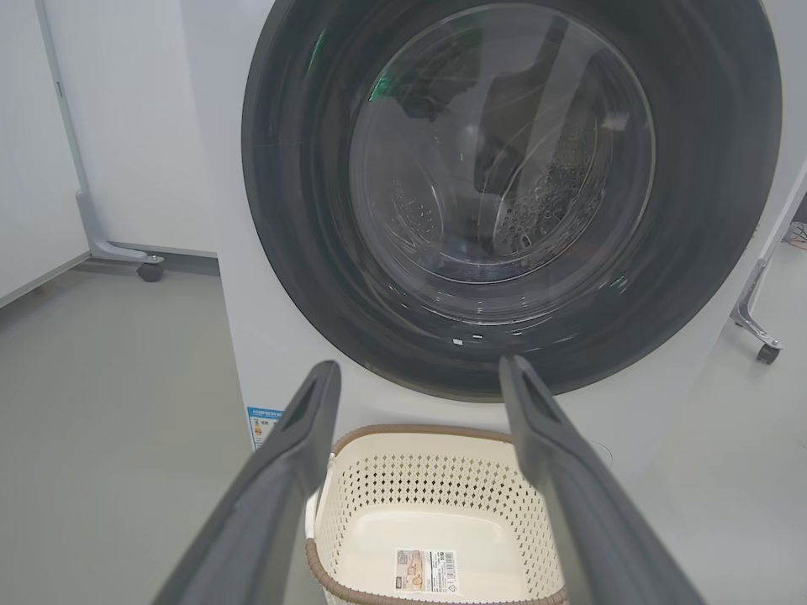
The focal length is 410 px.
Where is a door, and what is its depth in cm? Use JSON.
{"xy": [714, 168], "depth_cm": 35.4}
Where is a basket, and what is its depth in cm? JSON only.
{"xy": [419, 431], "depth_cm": 51.1}
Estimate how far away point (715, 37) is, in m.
0.29
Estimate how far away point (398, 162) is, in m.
0.39
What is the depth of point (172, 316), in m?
0.81
